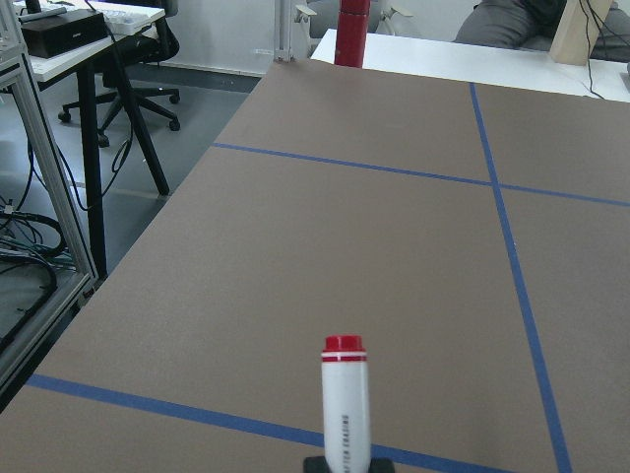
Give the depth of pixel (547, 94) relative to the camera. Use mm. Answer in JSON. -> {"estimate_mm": 897}
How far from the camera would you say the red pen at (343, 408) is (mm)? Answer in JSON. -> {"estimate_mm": 151}
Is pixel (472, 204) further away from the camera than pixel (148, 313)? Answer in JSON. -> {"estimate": true}
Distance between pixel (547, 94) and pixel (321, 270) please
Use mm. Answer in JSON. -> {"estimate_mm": 697}
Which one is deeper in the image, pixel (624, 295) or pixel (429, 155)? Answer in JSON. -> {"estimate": "pixel (429, 155)"}
